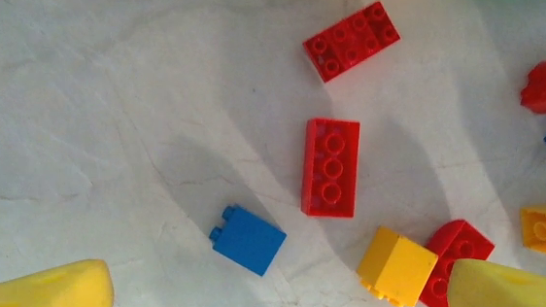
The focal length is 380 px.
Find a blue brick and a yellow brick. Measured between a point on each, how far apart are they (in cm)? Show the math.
Blue brick: at (249, 239), depth ≈ 24.6 cm
Yellow brick: at (396, 266), depth ≈ 24.6 cm
Gap across the image ≈ 9.7 cm
Depth gap = 24.6 − 24.6 = 0.0 cm
Straight-line distance = √(gap across the image² + depth gap²) = √(9.7² + 0.0²) = 9.7 cm
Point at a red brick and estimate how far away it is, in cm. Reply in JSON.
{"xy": [331, 166], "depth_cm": 25.3}
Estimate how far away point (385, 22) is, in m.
0.263
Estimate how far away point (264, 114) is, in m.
0.266
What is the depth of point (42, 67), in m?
0.242
